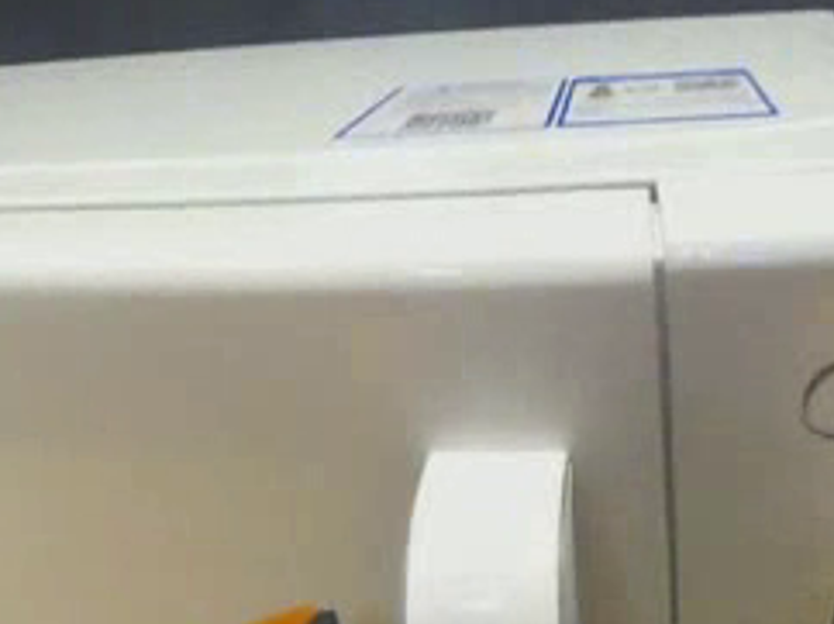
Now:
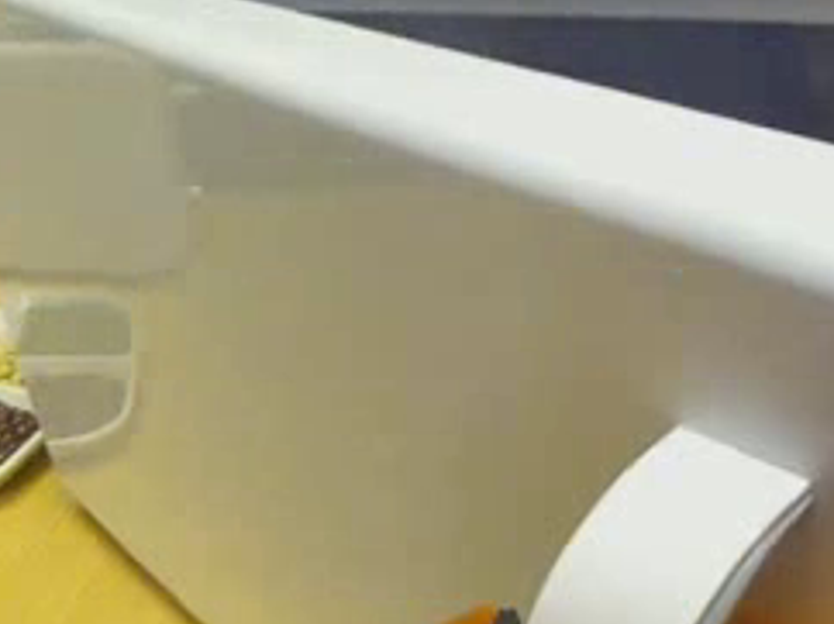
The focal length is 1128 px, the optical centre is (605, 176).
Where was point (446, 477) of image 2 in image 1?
out of view
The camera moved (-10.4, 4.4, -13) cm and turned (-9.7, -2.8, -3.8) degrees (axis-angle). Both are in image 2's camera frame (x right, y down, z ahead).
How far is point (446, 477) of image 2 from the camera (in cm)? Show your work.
In image 1: out of view, so can't triangulate
Estimated depth ≈ 17.8 cm
